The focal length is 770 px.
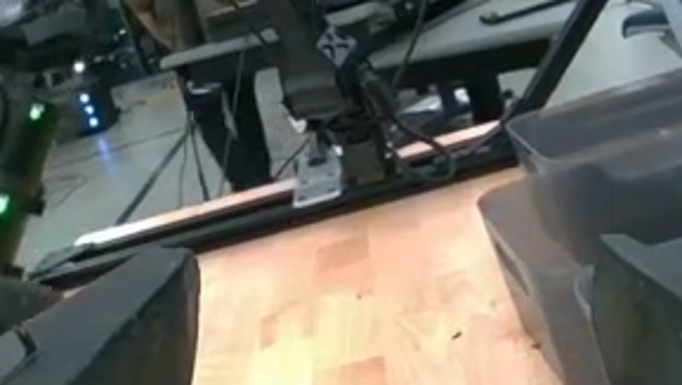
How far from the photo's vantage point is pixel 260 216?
0.799m

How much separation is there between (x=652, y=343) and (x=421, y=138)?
706 millimetres

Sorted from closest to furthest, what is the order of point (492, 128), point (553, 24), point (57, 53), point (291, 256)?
point (57, 53) < point (291, 256) < point (492, 128) < point (553, 24)

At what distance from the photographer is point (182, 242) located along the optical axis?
797 millimetres

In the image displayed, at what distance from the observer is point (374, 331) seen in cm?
53.8

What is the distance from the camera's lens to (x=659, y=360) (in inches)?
3.52

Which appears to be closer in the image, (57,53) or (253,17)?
(57,53)

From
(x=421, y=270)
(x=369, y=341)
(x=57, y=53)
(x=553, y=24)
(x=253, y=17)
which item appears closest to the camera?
(x=57, y=53)

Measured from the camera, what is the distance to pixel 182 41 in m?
1.372

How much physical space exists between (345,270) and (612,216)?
0.229 meters

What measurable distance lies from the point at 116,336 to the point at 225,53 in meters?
1.289

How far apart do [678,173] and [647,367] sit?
0.452 meters

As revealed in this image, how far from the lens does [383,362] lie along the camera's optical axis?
49.9 cm

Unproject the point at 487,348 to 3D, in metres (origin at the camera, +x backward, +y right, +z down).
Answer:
(-0.480, 0.089, 0.094)

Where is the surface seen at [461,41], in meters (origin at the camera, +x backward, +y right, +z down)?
(-1.118, 0.176, -0.224)

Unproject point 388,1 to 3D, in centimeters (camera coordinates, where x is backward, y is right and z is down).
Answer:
(-125.9, 7.8, -32.0)

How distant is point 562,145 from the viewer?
635mm

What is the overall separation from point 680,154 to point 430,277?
0.648 feet

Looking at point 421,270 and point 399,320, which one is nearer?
point 399,320

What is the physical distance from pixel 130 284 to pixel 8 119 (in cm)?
39.2

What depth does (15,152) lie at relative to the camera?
439 millimetres

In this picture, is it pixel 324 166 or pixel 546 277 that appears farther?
pixel 324 166

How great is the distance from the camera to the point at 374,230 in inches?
28.08
